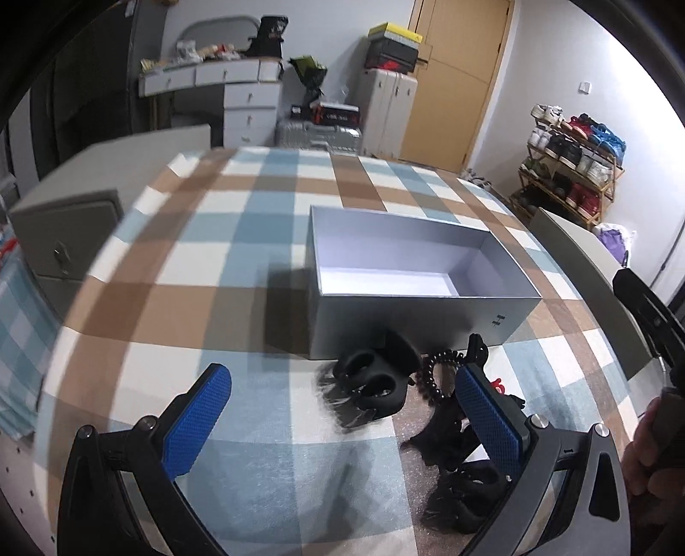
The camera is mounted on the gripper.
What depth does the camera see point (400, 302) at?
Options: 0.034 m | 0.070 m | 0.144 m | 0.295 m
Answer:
0.144 m
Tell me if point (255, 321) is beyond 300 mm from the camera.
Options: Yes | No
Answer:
No
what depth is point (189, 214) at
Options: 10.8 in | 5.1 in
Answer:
10.8 in
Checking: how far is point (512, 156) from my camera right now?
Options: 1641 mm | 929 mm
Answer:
1641 mm
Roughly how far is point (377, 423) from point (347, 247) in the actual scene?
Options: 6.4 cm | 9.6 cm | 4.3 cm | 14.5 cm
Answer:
14.5 cm
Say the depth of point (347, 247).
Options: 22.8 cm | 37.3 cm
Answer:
22.8 cm
